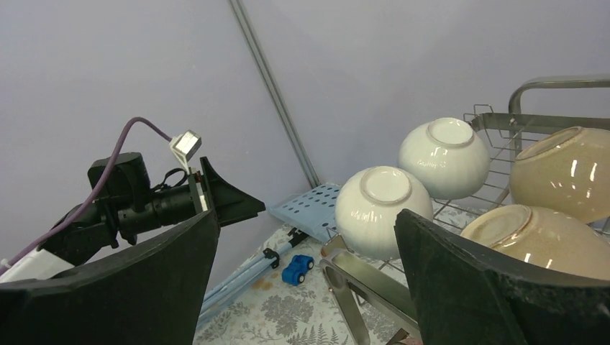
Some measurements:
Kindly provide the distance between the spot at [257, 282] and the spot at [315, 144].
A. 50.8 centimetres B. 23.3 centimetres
A.
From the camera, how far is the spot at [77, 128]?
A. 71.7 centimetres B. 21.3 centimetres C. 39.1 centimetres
A.
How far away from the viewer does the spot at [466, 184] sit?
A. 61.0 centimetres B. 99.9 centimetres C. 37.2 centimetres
C.
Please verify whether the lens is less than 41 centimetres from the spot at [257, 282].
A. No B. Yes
A.
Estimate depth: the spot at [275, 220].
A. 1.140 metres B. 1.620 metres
A.
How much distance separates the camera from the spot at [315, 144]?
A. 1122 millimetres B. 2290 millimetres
A.
